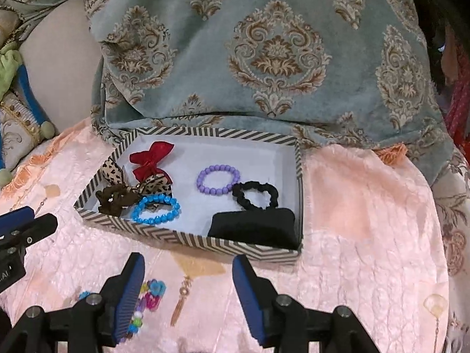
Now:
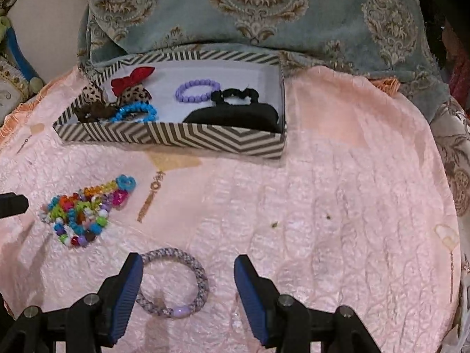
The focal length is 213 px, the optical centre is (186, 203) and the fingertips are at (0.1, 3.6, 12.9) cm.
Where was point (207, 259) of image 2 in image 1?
out of view
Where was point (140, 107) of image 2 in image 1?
[163, 199]
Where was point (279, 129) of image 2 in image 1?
[296, 241]
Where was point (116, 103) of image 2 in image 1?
[139, 190]
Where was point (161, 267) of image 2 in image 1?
out of view
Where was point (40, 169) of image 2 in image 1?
[64, 250]
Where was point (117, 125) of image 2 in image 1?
[145, 227]
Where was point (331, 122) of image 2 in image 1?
[341, 215]
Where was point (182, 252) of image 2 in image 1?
out of view
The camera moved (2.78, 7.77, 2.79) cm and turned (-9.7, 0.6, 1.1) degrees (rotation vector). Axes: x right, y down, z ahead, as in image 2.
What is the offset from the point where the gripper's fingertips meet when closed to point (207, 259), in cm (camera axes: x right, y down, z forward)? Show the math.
Match in image 1: out of view, so can't triangulate
Estimated depth: about 15.9 cm
Right of the camera = (x - centre x) * depth / focal length = (207 - 186) * 15.9 / 213 = 1.6 cm
Down from the camera = (y - centre y) * depth / focal length = (259 - 203) * 15.9 / 213 = 4.2 cm
Offset = (right, down, depth) - fingertips = (1.6, 4.2, 15.9) - (0.1, 3.6, 12.9) = (1.5, 0.6, 3.0) cm
Would closing now pinch that exact spot? no
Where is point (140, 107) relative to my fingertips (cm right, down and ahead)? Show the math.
Match in image 1: (163, 199)
Lens distortion: too large to triangulate
Estimated depth: about 27.1 cm
Right of the camera: about -6.5 cm
Down from the camera: about -13.3 cm
Offset = (right, down, depth) - fingertips = (-6.5, -13.3, 27.1) - (0.1, 3.6, 12.9) = (-6.6, -16.9, 14.2) cm
Would closing now pinch that exact spot? no
